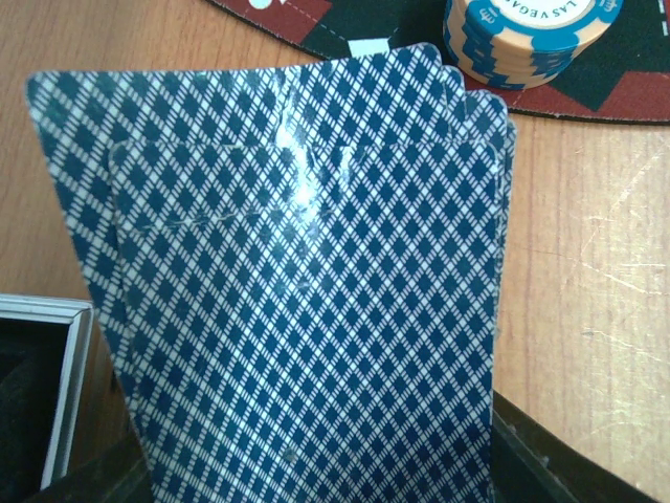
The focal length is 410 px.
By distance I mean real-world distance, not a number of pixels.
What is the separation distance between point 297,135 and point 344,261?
20 mm

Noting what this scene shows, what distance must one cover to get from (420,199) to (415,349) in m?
0.024

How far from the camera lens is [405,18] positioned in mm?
125

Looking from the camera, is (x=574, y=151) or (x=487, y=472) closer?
(x=487, y=472)

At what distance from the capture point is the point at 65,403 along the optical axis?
0.255 ft

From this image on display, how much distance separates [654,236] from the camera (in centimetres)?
11.1

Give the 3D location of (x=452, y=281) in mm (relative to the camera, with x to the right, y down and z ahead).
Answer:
(19, 5, 65)

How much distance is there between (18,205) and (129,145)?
0.098 meters

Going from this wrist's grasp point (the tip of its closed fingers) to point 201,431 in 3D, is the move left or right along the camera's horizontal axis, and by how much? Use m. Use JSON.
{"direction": "left", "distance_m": 0.021}

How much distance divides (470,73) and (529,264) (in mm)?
57

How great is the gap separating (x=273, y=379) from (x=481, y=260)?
3.7 centimetres

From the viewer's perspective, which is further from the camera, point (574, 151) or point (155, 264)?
point (574, 151)

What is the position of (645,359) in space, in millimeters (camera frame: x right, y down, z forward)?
(81, 28, 105)

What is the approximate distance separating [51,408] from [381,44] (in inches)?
4.89

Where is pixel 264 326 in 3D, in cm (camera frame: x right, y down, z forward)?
(-1.0, 1.1, 6.2)

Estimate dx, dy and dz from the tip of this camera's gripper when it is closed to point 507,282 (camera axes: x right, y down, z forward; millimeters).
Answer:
(46, -27, 15)

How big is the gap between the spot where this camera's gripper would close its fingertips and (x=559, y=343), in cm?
6.1

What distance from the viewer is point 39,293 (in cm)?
11.6

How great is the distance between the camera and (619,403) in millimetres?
103

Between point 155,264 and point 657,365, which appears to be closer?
point 155,264

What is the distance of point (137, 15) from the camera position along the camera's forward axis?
0.132 m

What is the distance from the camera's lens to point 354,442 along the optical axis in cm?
6.5

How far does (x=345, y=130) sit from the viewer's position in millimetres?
63

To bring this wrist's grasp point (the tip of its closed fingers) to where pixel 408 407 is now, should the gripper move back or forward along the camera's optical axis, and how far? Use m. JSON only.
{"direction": "back", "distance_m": 0.029}

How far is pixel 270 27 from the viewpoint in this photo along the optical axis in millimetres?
127
